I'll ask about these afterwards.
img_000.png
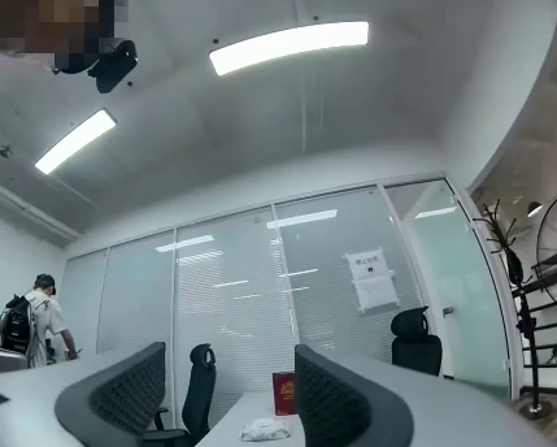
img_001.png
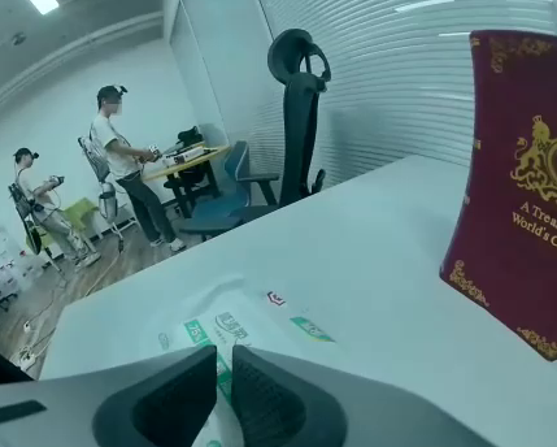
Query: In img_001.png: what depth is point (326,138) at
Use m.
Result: 0.94
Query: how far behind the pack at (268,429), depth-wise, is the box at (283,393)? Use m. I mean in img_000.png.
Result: 0.27
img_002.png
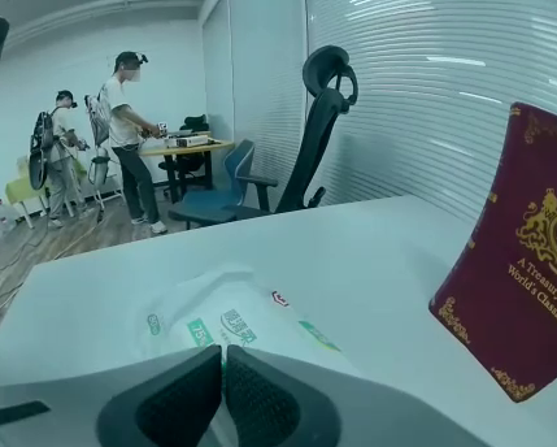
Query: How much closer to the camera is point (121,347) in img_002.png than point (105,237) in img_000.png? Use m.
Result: 1.97
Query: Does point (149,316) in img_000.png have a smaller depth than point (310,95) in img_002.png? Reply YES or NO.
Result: NO
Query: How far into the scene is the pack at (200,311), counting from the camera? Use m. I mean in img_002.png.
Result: 0.12
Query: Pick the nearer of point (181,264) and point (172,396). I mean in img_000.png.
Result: point (172,396)
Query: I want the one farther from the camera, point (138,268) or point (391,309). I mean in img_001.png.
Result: point (138,268)
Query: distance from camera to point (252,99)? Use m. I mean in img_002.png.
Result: 1.50
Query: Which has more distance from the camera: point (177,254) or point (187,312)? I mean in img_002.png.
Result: point (177,254)
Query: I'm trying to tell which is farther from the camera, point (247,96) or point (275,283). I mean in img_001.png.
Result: point (247,96)
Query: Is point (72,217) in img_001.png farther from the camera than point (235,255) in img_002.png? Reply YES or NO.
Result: YES
